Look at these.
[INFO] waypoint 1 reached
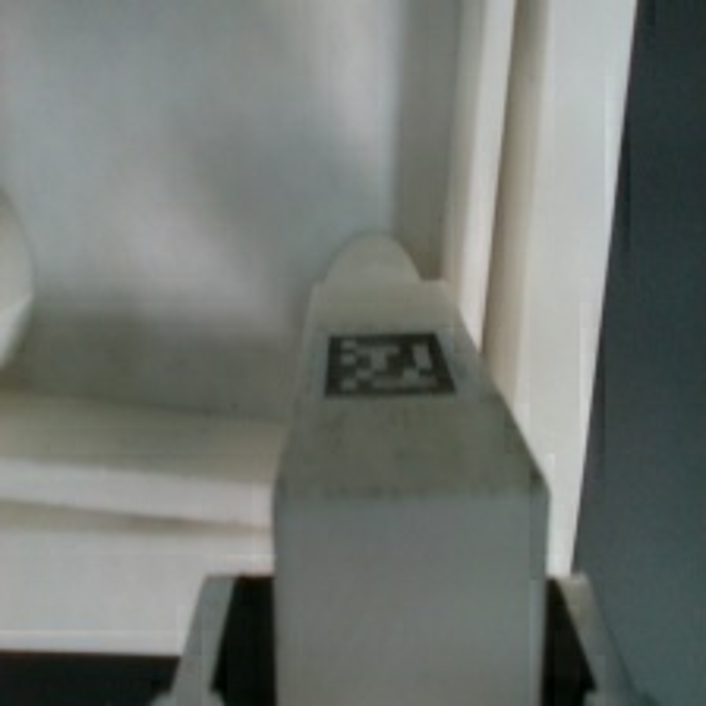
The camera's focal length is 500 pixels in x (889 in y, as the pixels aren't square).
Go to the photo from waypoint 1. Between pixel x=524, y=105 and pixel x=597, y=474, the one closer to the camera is pixel x=524, y=105.
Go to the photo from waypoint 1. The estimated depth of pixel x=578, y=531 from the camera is 6.6 inches.
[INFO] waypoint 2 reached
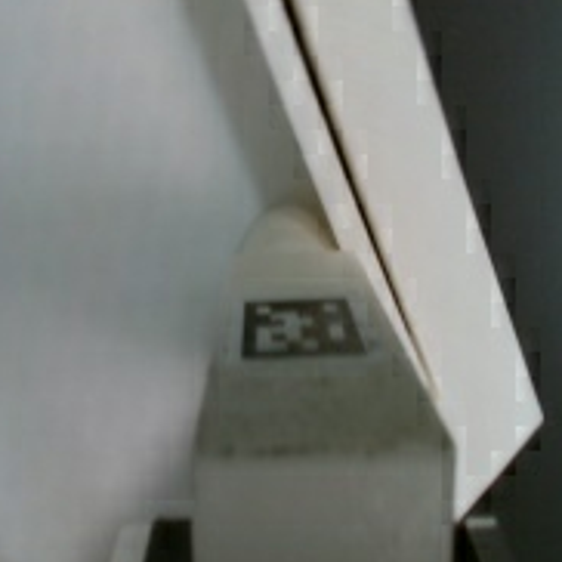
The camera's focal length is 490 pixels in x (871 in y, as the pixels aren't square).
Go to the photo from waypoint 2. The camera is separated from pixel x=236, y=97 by 5.6 inches.
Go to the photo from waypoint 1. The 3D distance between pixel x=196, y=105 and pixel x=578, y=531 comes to 5.6 inches.
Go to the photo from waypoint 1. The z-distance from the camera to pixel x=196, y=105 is 5.4 inches.
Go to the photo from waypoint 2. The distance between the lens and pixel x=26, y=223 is 5.7 inches.
